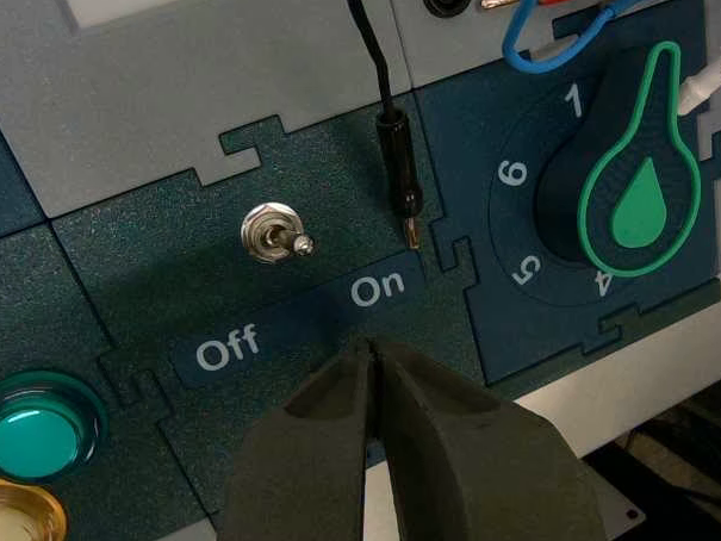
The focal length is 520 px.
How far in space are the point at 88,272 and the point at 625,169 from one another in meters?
0.146

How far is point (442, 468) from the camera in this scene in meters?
0.078

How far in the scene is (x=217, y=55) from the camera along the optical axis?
0.406ft

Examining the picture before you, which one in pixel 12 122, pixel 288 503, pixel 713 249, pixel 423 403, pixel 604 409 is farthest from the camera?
pixel 604 409

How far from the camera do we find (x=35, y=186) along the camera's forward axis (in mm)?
119

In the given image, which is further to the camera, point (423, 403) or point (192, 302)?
point (192, 302)

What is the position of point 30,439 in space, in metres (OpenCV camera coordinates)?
(-0.084, 0.043, 0.126)

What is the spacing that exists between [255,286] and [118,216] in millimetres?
40

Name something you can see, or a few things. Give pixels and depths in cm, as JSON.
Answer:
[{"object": "black plug lead", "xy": [403, 182], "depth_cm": 13.0}, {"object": "green-edged knob", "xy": [634, 170], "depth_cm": 14.7}, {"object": "matching top toggle", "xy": [275, 234], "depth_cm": 13.9}]

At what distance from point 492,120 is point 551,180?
26 millimetres

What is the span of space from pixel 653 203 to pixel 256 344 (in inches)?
4.76

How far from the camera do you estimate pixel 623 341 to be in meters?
0.191

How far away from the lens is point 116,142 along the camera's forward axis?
0.400 ft

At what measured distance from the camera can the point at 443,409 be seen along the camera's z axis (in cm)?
9.2

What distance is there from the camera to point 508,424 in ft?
0.278

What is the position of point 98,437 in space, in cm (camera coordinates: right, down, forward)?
(-7.2, 4.6, 13.7)

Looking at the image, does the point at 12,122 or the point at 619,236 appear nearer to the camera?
the point at 12,122

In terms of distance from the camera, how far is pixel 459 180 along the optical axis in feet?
0.502
